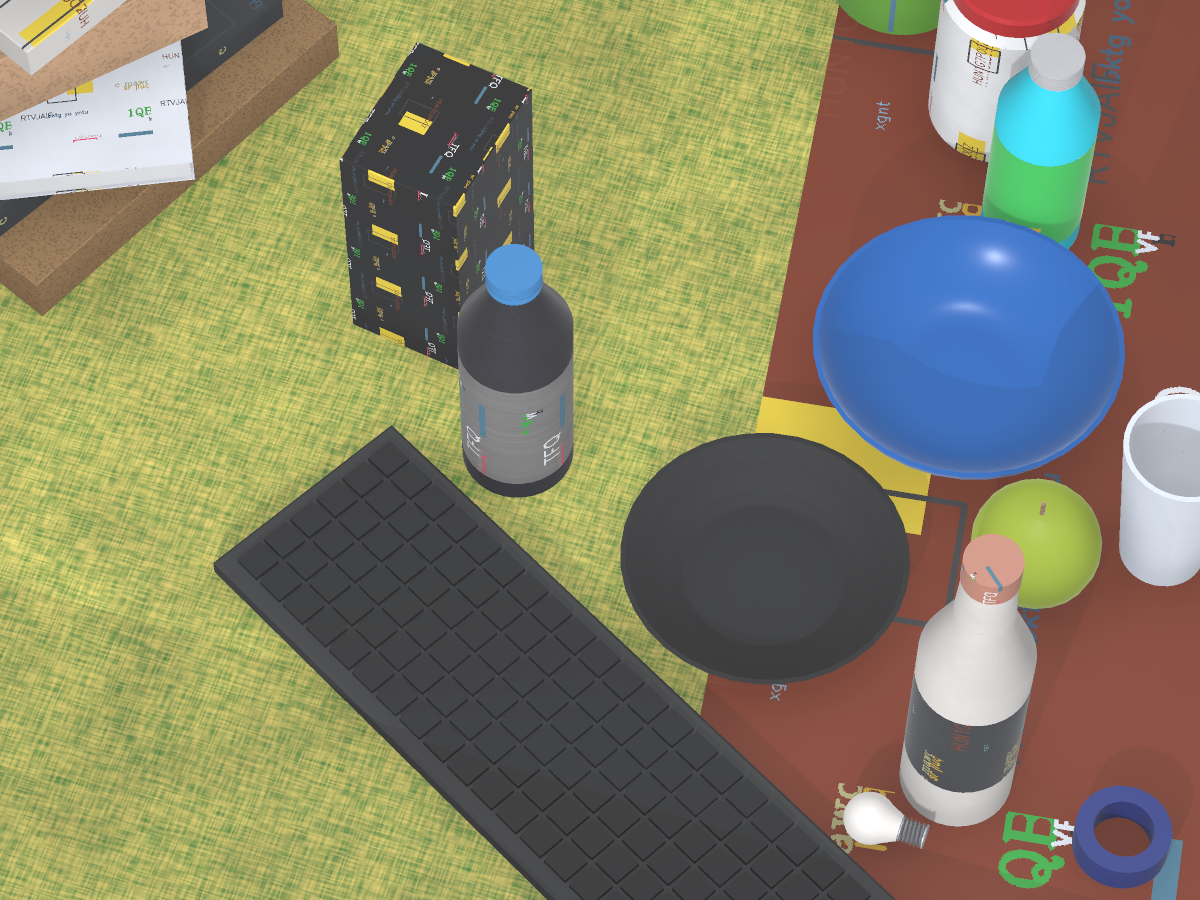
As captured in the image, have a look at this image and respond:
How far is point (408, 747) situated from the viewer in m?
2.163

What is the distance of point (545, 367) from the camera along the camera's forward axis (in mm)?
2154

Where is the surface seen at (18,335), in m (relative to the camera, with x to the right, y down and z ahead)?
(-0.330, -0.065, 2.314)

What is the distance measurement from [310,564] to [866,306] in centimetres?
35.1

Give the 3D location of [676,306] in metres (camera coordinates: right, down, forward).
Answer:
(0.044, -0.082, 2.326)

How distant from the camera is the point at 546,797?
214.5 centimetres

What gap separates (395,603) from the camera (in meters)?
2.205

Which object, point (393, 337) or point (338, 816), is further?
point (393, 337)

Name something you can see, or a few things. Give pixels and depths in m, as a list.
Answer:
- bulb (880, 822): 2.130 m
- plate (765, 558): 2.236 m

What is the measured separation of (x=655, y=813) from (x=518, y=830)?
7.3 centimetres

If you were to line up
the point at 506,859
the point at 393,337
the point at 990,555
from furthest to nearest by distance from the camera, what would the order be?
the point at 393,337 → the point at 506,859 → the point at 990,555

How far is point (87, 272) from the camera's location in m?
2.331

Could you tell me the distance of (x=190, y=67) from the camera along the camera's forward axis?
2.351 meters

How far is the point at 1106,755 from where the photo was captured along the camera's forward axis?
85.76 inches

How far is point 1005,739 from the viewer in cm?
208.2

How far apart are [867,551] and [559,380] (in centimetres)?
19.9

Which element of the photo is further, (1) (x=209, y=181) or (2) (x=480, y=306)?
(1) (x=209, y=181)

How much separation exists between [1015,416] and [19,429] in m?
0.558
